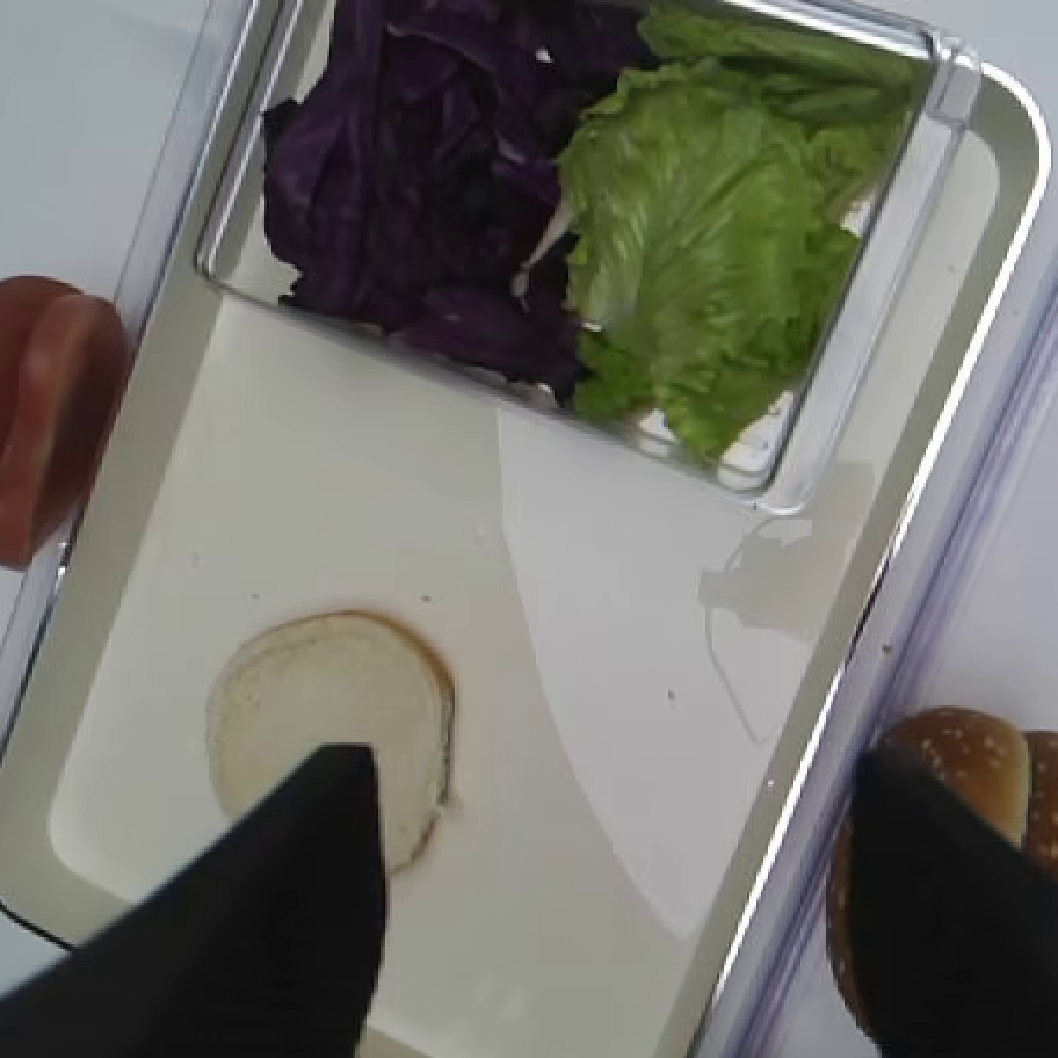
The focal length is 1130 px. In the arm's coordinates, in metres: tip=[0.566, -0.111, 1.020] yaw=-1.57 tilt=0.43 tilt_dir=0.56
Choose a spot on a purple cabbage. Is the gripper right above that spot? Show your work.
Purple cabbage: at (409, 184)
Where the gripper would land: (794, 615)
Error right in the picture ≈ -0.117 m
Error up in the picture ≈ 0.133 m
Picture right, in the arm's axes = (cos(yaw), sin(yaw)) = (cos(-1.57), sin(-1.57)) = (0.001, -1.000)
Picture up, in the arm's axes = (-sin(yaw), cos(yaw)) = (1.000, 0.001)
Move = error right × picture right + error up × picture up = -0.117 × (0.001, -1.000) + 0.133 × (1.000, 0.001) = (0.133, 0.117) m
Target = tip + move = (0.566, -0.111) + (0.133, 0.117) = (0.699, 0.006) m
Length of the move = √(0.133² + 0.117²) = 0.177 m
Lined up (within 0.02 m)? 0.177 ≥ 0.02, so no
